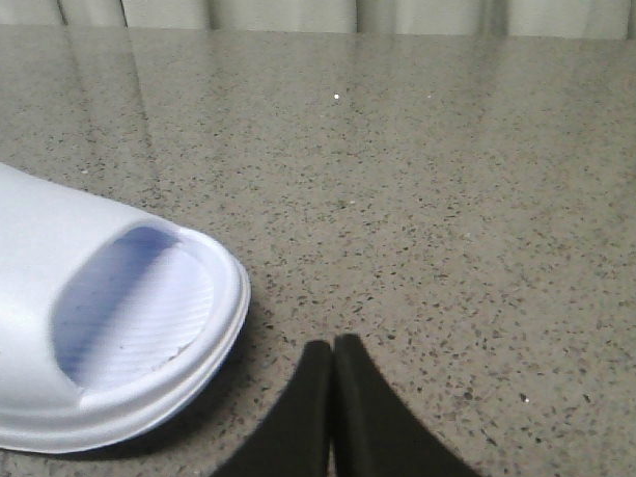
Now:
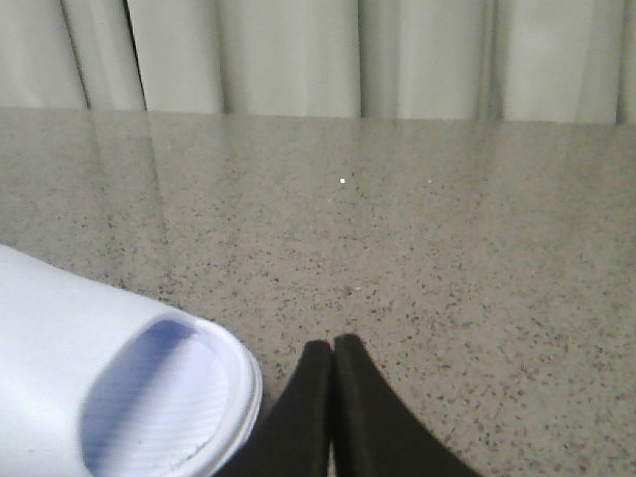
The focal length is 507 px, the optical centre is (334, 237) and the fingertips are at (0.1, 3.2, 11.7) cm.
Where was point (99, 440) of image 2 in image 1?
[77, 345]
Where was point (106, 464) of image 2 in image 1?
[84, 367]
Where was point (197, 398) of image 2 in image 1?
[181, 304]
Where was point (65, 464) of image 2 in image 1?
[38, 365]
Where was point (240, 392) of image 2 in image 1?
[226, 298]
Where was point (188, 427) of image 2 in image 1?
[171, 332]
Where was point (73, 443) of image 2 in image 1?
[44, 344]
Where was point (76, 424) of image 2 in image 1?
[46, 326]
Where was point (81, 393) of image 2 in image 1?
[52, 296]
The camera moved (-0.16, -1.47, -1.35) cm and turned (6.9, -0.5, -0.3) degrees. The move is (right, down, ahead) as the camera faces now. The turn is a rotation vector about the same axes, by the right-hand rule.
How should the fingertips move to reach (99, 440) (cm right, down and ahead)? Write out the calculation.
Same point in image 1: (77, 345)
Lens distortion: small
Without the rotation = (77, 345) rotated by (-6.9, 0.5, 0.3) degrees = (73, 409)
Parallax in y = 409 − 440 = -31 px
Pixels from centre = 409 − 237 = 172 px
Depth = (focal length × move down − pixels from centre × move ahead) ÷ parallax = (507 × (-1.47) − 172 × (-1.35)) ÷ (-31) = (-745.29 − (-232.2)) ÷ (-31) = -513.09 ÷ (-31) = 16.6 cm
Right of the camera = (x − centre x) × depth ÷ focal length = (99 − 334) × 16.6 ÷ 507 = -7.7 cm
Down from the camera = (y − centre y) × depth ÷ focal length = (440 − 237) × 16.6 ÷ 507 = 6.6 cm
Offset = (right, down, depth) − fingertips = (-7.7, 6.6, 16.6) − (0.1, 3.2, 11.7) = (-7.8, 3.4, 4.9) cm
Would the fingertips close on that exact spot? no
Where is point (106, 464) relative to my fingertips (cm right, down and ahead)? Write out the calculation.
Same point in image 1: (84, 367)
Lens distortion: small
Without the rotation = (84, 367) rotated by (-6.9, 0.5, 0.3) degrees = (79, 432)
Parallax in y = 432 − 464 = -32 px
Pixels from centre = 432 − 237 = 195 px
Depth = (focal length × move down − pixels from centre × move ahead) ÷ parallax = (507 × (-1.47) − 195 × (-1.35)) ÷ (-32) = (-745.29 − (-263.25)) ÷ (-32) = -482.04 ÷ (-32) = 15.1 cm
Right of the camera = (x − centre x) × depth ÷ focal length = (106 − 334) × 15.1 ÷ 507 = -6.8 cm
Down from the camera = (y − centre y) × depth ÷ focal length = (464 − 237) × 15.1 ÷ 507 = 6.8 cm
Offset = (right, down, depth) − fingertips = (-6.8, 6.8, 15.1) − (0.1, 3.2, 11.7) = (-6.9, 3.6, 3.4) cm
Would the fingertips close on that exact spot? no
